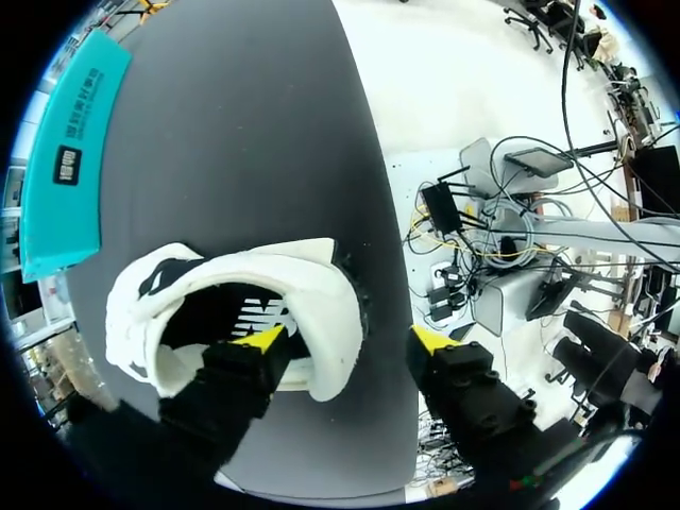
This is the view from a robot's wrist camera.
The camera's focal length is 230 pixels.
**Question:** Given the insole @ column 256, row 312 and the heel collar @ column 342, row 308, return the one closer to the camera. Reply in plain English.
**Answer:** The heel collar, I think.

**Question:** Find the depth of the spot at pixel column 403, row 72. Reply in plain English.
**Answer:** Somewhere near 874 mm.

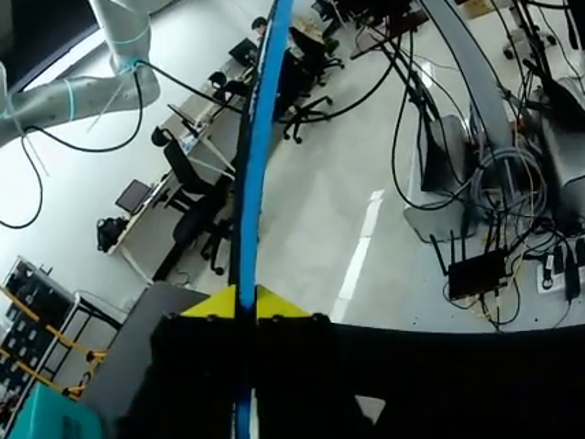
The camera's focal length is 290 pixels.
**Question:** Given the insole @ column 257, row 179 and the spot at pixel column 343, row 241, return the one closer to the camera. Reply in plain English.
**Answer:** The insole @ column 257, row 179, I think.

**Question:** Find the depth of the spot at pixel column 387, row 145. Reply in plain English.
**Answer:** Somewhere near 1797 mm.

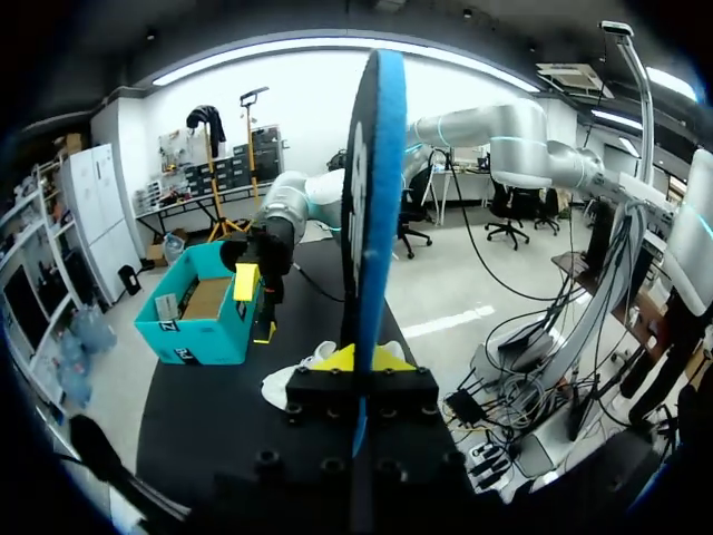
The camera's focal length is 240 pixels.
**Question:** Given the insole @ column 373, row 191 and the shoe @ column 276, row 388, return the one closer to the camera. Reply in plain English.
**Answer:** The insole, I think.

**Question:** Find the depth of the spot at pixel column 536, row 280. Reply in plain English.
**Answer:** Somewhere near 1945 mm.

